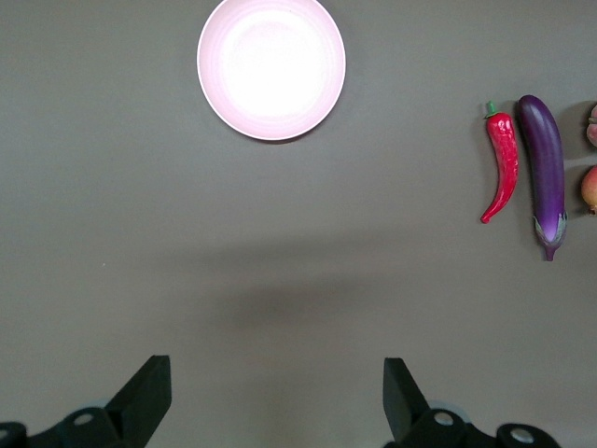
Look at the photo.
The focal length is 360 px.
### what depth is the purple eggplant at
I'd estimate 49.8 cm.

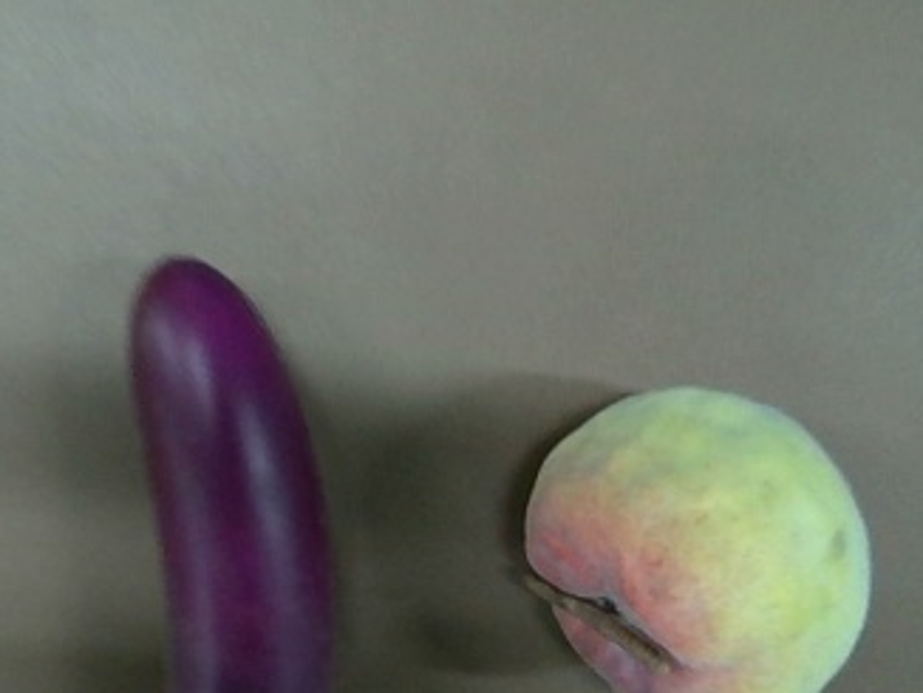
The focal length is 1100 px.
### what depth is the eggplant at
I'd estimate 25.2 cm.

